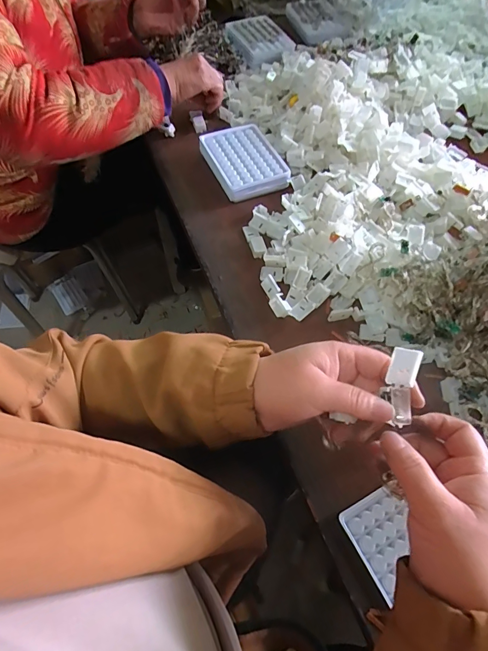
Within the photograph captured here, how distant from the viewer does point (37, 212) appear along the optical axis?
2.267 ft

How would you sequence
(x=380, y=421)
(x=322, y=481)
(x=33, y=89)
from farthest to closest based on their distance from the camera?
(x=33, y=89), (x=322, y=481), (x=380, y=421)

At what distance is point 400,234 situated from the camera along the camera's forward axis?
48.1cm

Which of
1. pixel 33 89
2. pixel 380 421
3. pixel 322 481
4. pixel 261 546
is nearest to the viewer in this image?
pixel 380 421

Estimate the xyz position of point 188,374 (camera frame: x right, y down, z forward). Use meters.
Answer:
(-0.042, 0.037, 0.275)

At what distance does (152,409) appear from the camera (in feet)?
0.931

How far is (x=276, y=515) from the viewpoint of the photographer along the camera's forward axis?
3.238 ft

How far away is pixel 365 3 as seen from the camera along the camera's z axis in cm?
77.1

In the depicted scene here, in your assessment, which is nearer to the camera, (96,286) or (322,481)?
(322,481)

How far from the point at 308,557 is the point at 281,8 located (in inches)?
54.54

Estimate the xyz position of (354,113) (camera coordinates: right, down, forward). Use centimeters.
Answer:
(17.0, -32.8, 56.2)

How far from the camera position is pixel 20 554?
0.156 metres

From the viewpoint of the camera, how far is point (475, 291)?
392 mm

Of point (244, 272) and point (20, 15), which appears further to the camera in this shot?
point (20, 15)

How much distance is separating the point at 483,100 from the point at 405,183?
1.086 feet

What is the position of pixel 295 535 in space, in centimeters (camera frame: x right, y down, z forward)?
(13.5, 55.1, 95.4)

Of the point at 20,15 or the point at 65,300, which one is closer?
the point at 20,15

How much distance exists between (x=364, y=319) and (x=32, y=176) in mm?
634

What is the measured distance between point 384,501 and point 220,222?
390 millimetres

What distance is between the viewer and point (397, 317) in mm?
414

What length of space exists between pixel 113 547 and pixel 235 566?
166mm

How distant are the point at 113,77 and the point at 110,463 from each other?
53.4 centimetres

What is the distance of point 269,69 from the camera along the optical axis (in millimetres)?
704
